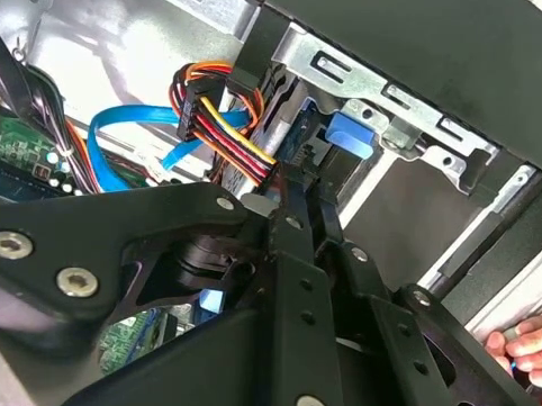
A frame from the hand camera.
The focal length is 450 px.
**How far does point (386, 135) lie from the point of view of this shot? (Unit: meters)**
0.160 m

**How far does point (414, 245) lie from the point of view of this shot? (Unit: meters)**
0.207 m

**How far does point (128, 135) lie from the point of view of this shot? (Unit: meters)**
0.315 m

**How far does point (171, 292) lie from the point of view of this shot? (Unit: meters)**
0.110 m

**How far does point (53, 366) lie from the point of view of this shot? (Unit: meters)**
0.068 m

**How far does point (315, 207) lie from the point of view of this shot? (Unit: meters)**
0.147 m

